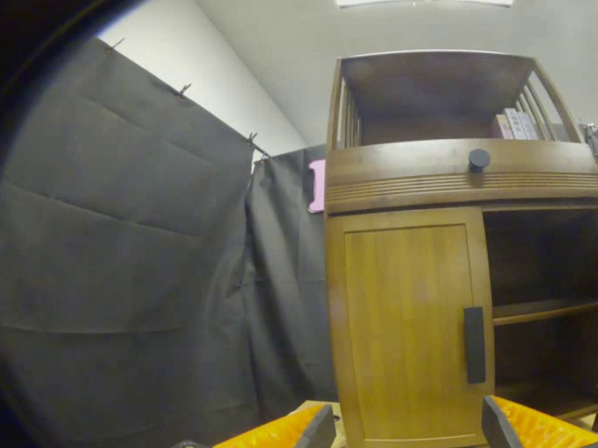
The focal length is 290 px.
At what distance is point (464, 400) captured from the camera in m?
0.236

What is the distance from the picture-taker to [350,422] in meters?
0.282

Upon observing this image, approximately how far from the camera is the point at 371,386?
0.288 metres

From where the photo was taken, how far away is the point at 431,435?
23.6 centimetres

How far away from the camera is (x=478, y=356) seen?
0.242 m

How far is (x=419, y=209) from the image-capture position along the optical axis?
324 mm

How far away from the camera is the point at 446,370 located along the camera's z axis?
0.850 feet

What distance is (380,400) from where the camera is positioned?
10.96 inches
